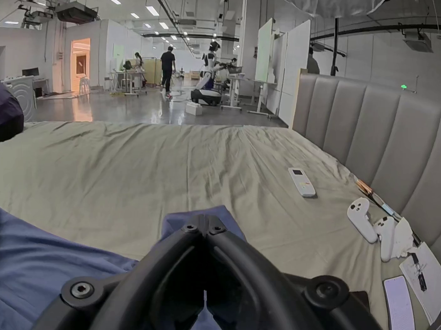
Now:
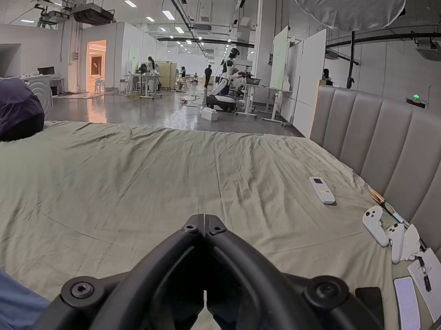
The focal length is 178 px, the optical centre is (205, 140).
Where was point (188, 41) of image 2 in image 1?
[173, 37]
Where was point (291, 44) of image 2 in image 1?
[276, 36]
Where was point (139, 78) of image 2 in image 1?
[124, 75]
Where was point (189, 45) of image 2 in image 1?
[174, 41]
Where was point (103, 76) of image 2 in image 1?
[88, 75]
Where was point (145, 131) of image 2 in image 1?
[120, 127]
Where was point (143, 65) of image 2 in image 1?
[128, 62]
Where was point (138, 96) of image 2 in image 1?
[123, 93]
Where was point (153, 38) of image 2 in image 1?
[138, 35]
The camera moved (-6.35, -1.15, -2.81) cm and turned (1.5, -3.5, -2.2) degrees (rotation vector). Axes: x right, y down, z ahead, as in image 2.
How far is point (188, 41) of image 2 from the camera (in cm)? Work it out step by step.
Same point in image 1: (173, 37)
Lens distortion: too large to triangulate
Depth by eye ≈ 648.5 cm
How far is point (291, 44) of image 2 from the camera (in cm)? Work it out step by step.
Same point in image 1: (276, 36)
Lens distortion: too large to triangulate
Depth by eye ≈ 348.4 cm
